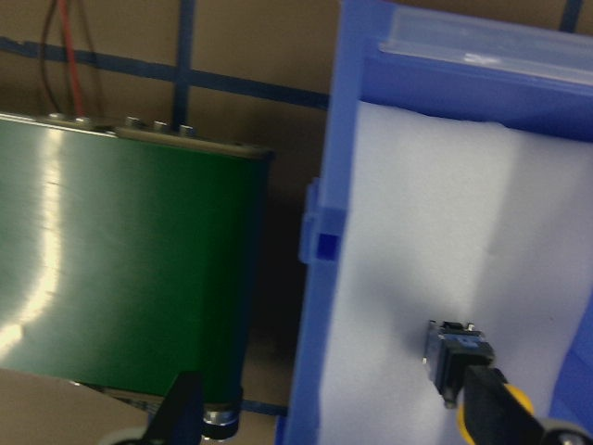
What advance is still needed to bring the fingertips level with the blue plastic bin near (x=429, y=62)? No need to be exact.
68 mm.
How far should the fingers shift up or down, in the wrist frame, to be in line with the blue plastic bin? No need to be exact.
Up by 130 mm.
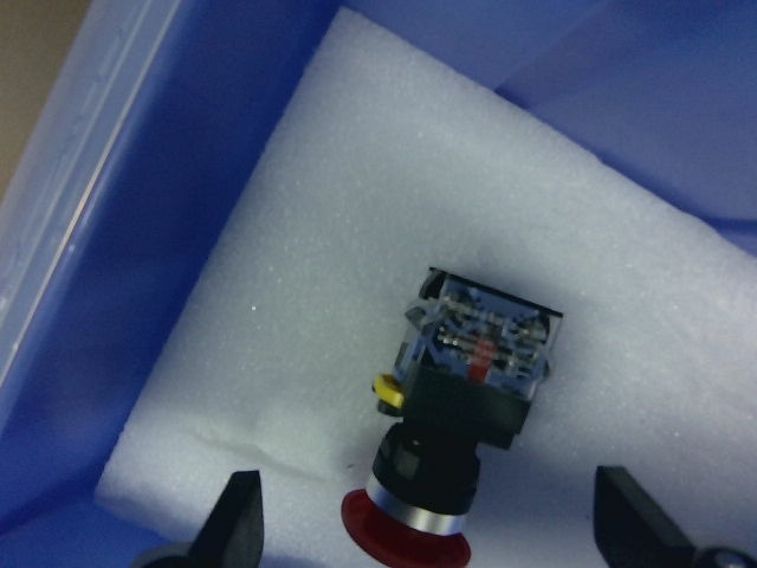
How far should the fingers shift up or down, in the wrist frame, to be in line with the blue plastic bin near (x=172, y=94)? No need to be exact.
Up by 105 mm.
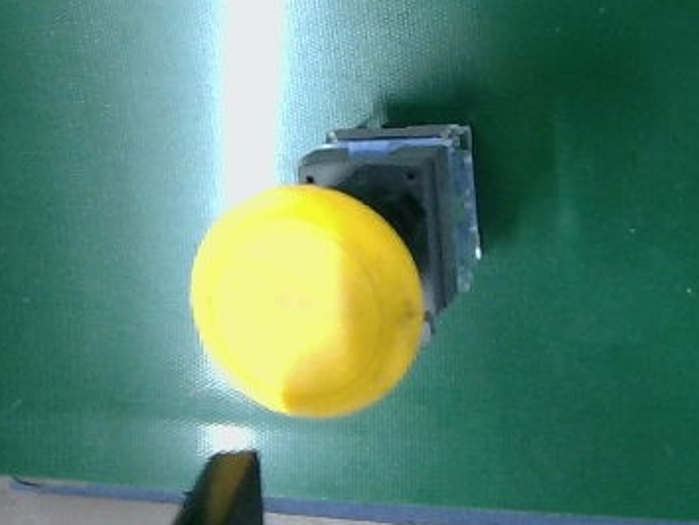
How far should the fingers shift up or down, in the wrist frame, to be in line with the yellow-capped button? No need to be exact.
Up by 30 mm.
